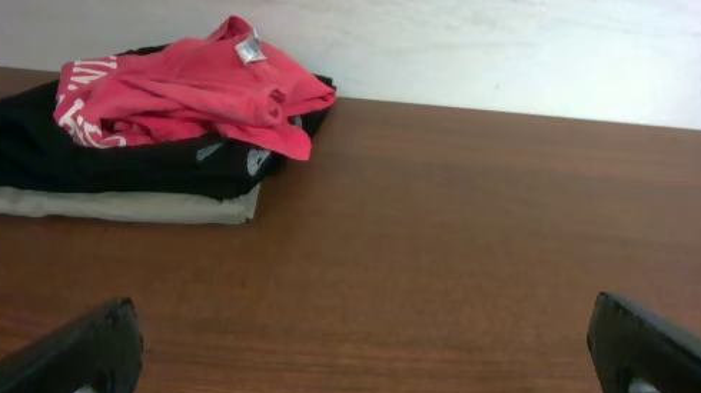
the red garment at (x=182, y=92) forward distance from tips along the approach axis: 31.3 centimeters
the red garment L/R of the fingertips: left
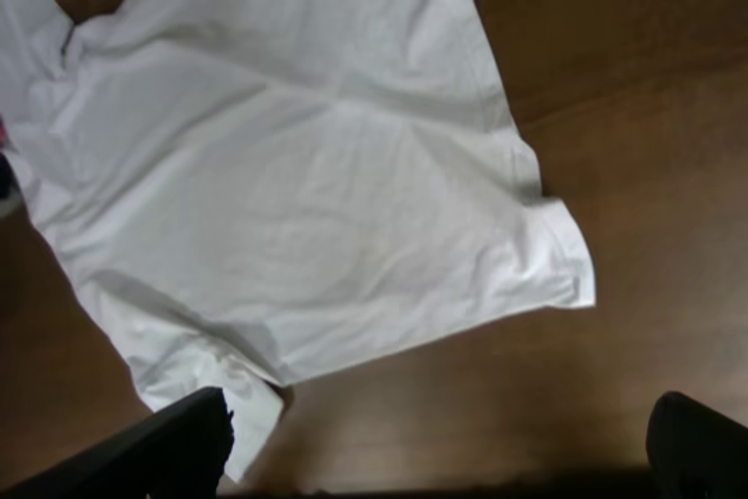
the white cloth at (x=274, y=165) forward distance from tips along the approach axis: 36.0 centimeters
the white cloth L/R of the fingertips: left
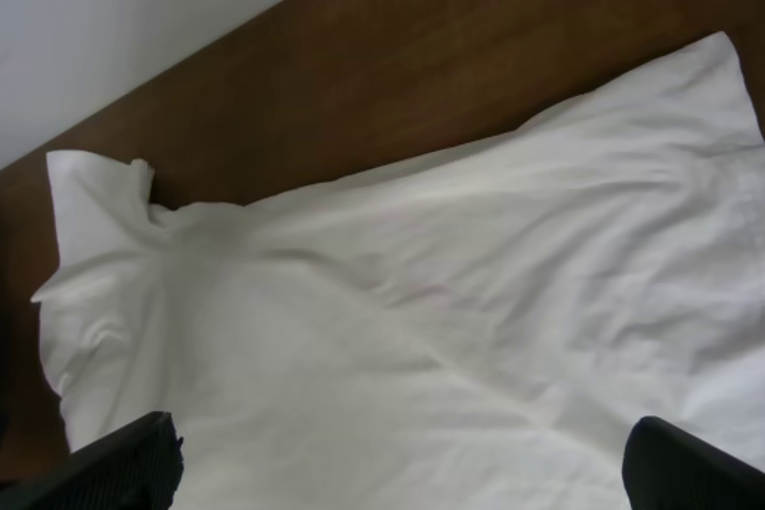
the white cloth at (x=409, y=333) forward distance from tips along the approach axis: 21.2 centimeters
